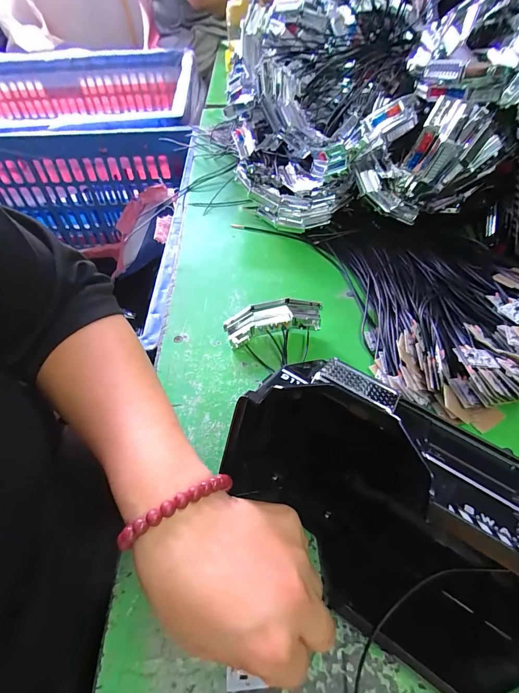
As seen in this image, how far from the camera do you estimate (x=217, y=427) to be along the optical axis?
306 millimetres

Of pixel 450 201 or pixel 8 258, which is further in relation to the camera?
pixel 450 201

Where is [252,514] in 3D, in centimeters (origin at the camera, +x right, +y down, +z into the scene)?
(-0.4, 9.4, 19.3)

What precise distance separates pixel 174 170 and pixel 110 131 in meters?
0.158

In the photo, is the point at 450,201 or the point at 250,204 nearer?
the point at 450,201

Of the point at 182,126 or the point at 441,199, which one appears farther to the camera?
the point at 182,126

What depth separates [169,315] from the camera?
392mm

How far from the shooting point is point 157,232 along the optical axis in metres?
0.612

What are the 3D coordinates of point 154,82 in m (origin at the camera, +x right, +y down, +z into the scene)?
(-0.393, -0.986, 1.296)

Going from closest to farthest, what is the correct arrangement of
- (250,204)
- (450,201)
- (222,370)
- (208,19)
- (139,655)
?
(139,655), (222,370), (450,201), (250,204), (208,19)

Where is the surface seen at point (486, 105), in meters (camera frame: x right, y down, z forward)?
(0.218, -0.231, 0.332)

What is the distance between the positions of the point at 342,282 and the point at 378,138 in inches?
6.14

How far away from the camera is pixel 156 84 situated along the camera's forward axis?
1.304m

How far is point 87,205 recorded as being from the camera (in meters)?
0.941

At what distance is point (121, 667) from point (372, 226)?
0.489 meters

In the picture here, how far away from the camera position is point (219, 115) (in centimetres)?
74.3

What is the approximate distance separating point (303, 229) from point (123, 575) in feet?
1.355

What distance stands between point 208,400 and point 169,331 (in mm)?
97

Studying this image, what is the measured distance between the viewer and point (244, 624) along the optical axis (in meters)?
0.157

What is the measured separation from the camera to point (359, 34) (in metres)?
0.416

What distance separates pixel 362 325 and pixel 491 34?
1.106 feet

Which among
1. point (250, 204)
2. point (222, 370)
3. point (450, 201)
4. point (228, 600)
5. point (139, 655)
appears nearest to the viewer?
point (228, 600)

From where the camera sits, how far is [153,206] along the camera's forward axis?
2.589 ft
